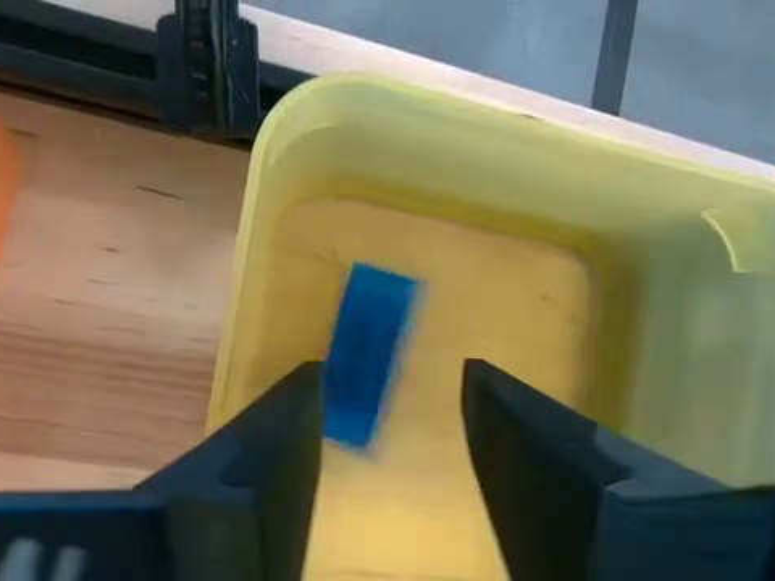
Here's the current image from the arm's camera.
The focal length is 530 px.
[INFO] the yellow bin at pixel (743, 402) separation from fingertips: 9.5 centimeters
